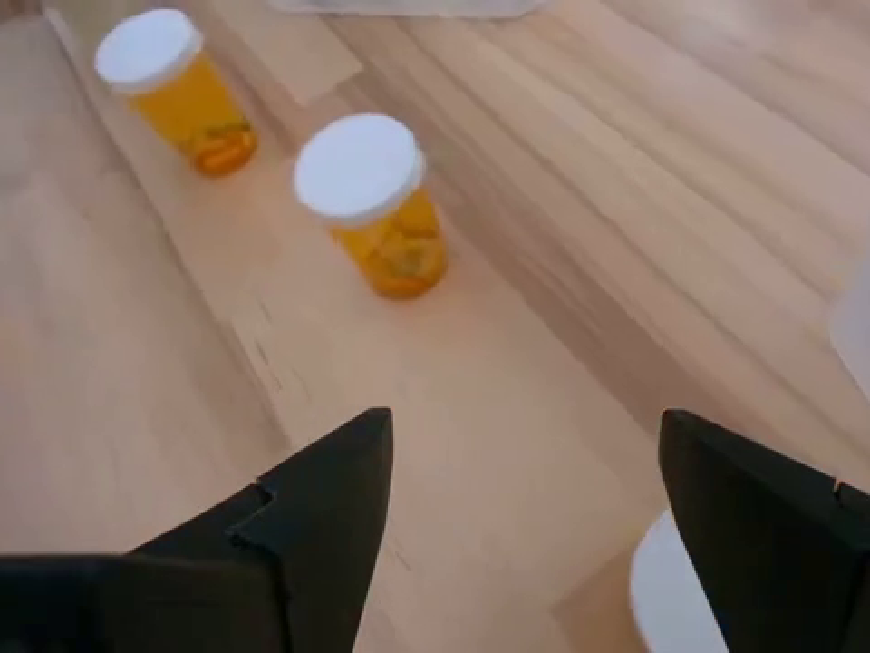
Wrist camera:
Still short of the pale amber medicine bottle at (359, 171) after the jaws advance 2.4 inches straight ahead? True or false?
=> True.
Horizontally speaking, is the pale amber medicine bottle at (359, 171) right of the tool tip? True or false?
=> False.
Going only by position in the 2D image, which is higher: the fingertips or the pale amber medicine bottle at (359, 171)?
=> The pale amber medicine bottle at (359, 171).
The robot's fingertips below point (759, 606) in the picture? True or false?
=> False.
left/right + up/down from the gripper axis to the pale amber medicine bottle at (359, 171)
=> 2.0 inches to the left, then 1.4 inches up.
